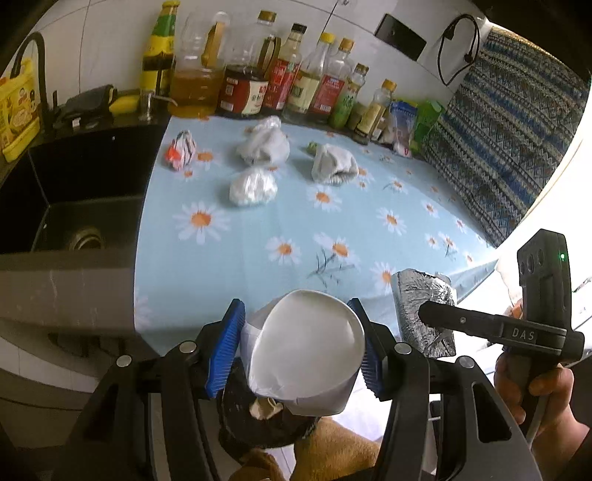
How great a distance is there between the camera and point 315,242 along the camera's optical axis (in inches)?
11.19

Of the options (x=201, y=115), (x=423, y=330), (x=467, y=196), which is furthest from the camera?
(x=467, y=196)

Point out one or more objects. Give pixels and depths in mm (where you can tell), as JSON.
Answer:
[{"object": "red-and-white wrapper", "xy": [180, 150], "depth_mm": 268}, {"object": "daisy tablecloth", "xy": [333, 229], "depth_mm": 310}, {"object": "patterned blue cloth", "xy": [511, 141]}, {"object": "squashed white paper cup", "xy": [307, 344], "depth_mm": 89}, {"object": "dark bin", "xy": [259, 422], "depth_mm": 445}, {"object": "black sink", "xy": [74, 207]}]

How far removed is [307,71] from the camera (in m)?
0.40

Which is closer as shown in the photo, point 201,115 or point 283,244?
point 283,244

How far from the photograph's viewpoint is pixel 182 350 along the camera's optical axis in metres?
0.07

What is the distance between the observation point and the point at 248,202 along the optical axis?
260 millimetres

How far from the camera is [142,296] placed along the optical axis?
17.2cm

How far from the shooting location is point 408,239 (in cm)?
36.1

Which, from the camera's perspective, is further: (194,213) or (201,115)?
(201,115)

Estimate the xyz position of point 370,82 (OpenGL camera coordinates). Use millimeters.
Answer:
(213, 481, -514)

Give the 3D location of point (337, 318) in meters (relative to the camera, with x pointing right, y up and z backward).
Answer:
(0.017, -0.030, -0.094)

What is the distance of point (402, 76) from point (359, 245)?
1.992ft

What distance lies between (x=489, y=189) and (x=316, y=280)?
699 millimetres

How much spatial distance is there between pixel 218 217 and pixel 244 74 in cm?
32.1

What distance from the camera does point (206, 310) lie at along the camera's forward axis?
0.626ft

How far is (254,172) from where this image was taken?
25.4 cm

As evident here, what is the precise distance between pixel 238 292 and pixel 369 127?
52.4 centimetres
